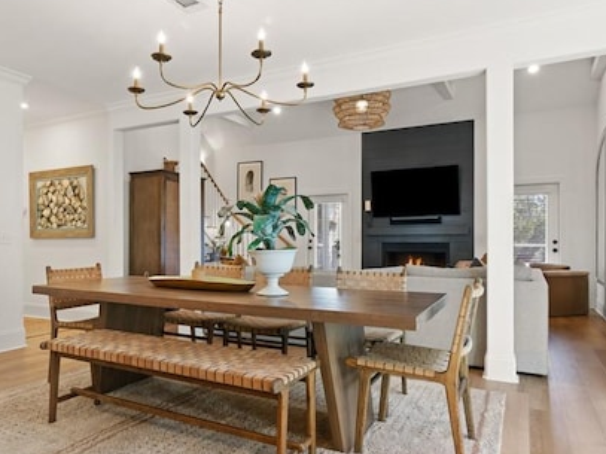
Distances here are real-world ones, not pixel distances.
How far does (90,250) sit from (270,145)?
13.1 ft

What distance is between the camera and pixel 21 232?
14.5ft

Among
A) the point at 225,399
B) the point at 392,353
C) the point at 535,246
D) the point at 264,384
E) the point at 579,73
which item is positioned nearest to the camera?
the point at 264,384

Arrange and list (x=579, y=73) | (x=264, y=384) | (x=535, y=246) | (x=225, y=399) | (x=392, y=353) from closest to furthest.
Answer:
(x=264, y=384) < (x=392, y=353) < (x=225, y=399) < (x=579, y=73) < (x=535, y=246)

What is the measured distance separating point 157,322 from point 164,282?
2.25 feet

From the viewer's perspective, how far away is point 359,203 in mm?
8120

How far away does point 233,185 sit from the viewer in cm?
902

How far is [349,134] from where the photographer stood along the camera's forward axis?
8.23 meters

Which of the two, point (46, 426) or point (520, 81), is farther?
point (520, 81)

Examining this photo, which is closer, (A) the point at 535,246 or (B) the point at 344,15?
(B) the point at 344,15

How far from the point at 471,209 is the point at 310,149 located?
9.11 feet

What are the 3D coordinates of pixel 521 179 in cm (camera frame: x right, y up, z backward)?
(317, 67, -760)

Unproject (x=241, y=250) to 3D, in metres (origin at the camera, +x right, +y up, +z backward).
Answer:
(-0.91, -0.36, -7.09)

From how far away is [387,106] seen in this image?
5.39 metres

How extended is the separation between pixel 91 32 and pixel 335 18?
5.75 feet

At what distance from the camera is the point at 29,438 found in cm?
219

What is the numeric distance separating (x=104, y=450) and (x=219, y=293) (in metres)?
0.89

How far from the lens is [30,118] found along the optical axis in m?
5.96

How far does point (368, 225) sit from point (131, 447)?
622 centimetres

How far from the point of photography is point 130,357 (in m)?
2.13

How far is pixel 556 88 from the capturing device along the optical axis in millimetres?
6724

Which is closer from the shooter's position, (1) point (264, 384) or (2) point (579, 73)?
(1) point (264, 384)

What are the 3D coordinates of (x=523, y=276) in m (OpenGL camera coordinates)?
(1.60, -0.37, -3.74)
